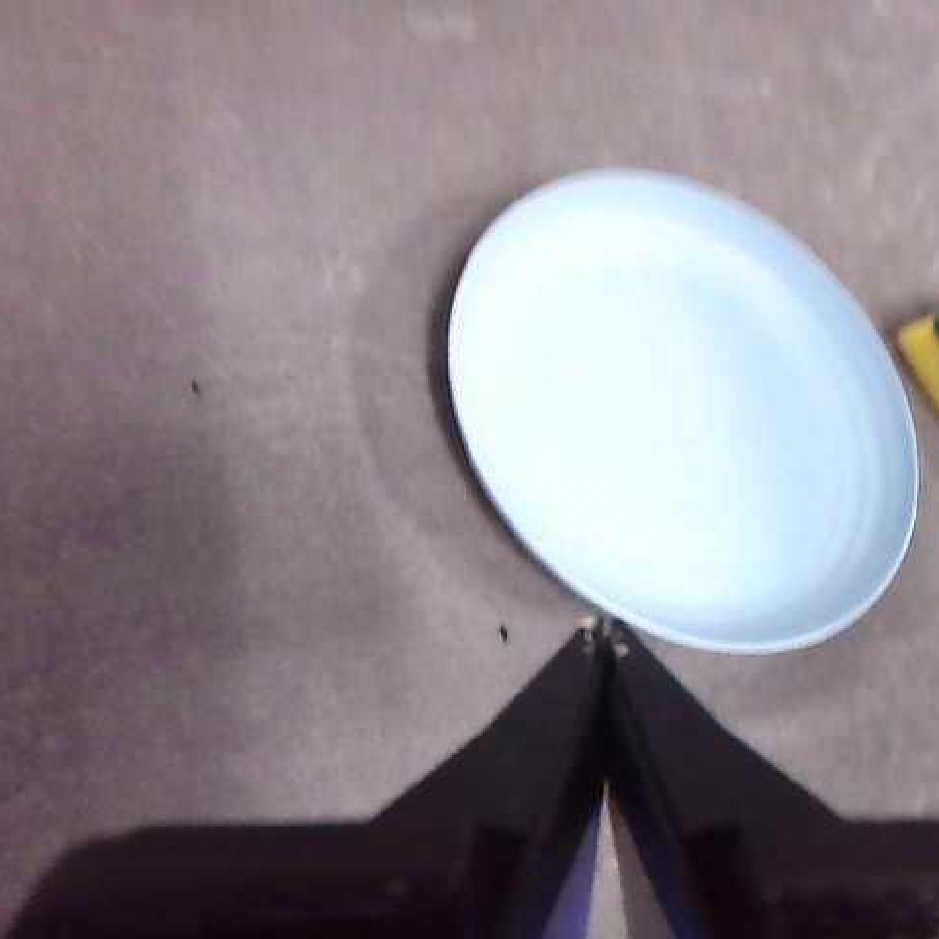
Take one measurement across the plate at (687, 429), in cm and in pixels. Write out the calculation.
Real size ≈ 19.9 cm
Opposite edges: (493, 224), (871, 602)
Apparent size = √((871 - 493)² + (602 - 224)²) = 535 px
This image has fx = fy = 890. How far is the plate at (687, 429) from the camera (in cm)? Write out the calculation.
Distance from the camera = focal length · real size / apparent size = 890 · 19.9 / 535 = 33.1 cm
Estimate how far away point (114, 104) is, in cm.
31.2
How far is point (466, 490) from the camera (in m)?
0.31
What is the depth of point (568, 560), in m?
0.31
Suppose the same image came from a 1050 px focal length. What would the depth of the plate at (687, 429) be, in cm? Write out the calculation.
Distance from the camera = focal length · real size / apparent size = 1050 · 19.9 / 535 = 39.1 cm
